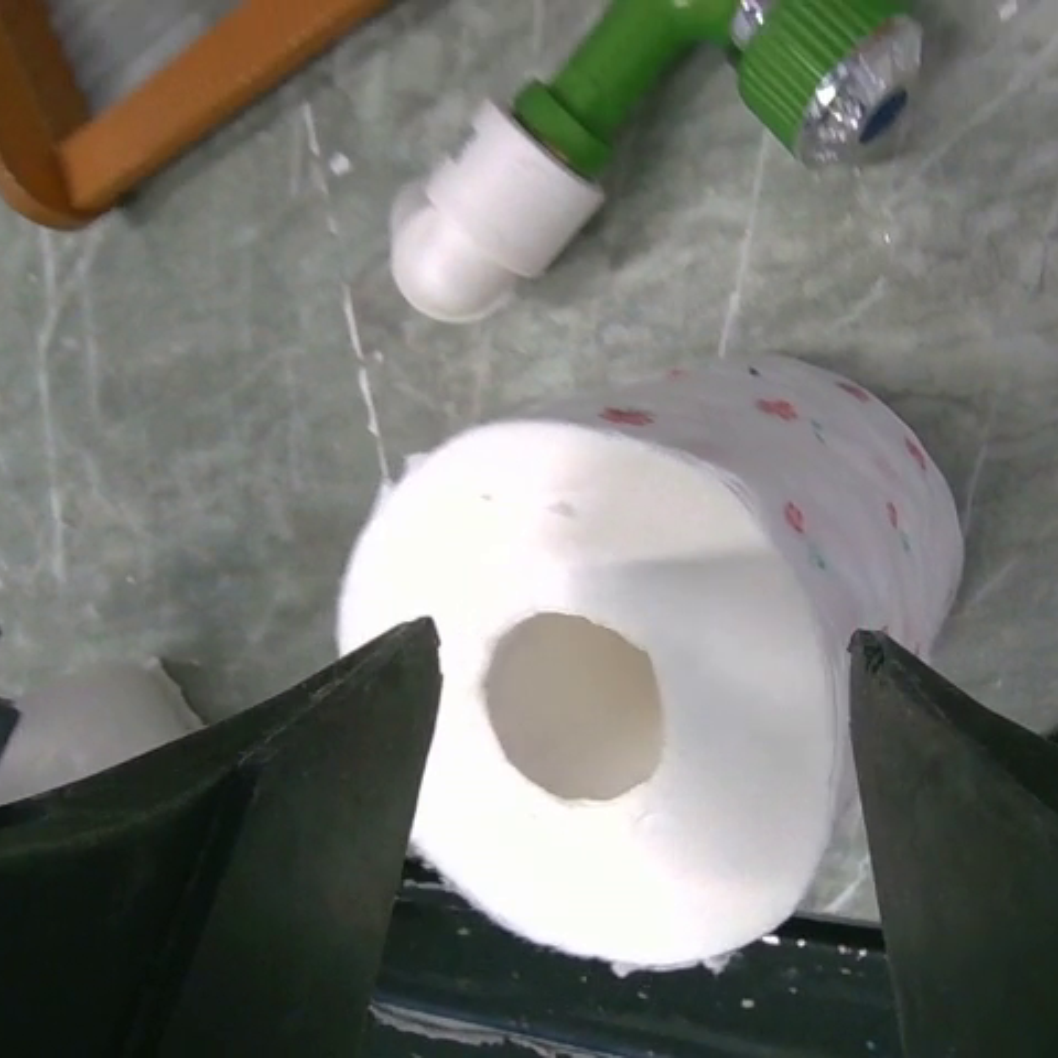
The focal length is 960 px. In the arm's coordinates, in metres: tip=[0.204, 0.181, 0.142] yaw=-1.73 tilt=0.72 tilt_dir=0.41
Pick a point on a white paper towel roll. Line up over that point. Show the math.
White paper towel roll: at (653, 541)
Spot straight below the gripper: (684, 608)
Gap right in the image ≈ -0.006 m
Gap up in the image ≈ 0.011 m
Image right, in the arm's axes = (cos(yaw), sin(yaw)) = (cos(-1.73), sin(-1.73)) = (-0.159, -0.987)
Image up, in the arm's axes = (-sin(yaw), cos(yaw)) = (0.987, -0.159)
Move = gap right × image right + gap up × image up = -0.006 × (-0.159, -0.987) + 0.011 × (0.987, -0.159) = (0.012, 0.004) m
New position = tip + move = (0.204, 0.181) + (0.012, 0.004) = (0.216, 0.185) m
Length of the move = √(0.012² + 0.004²) = 0.013 m
Lined up before moving (within 0.02 m)? 0.013 < 0.02, so yes
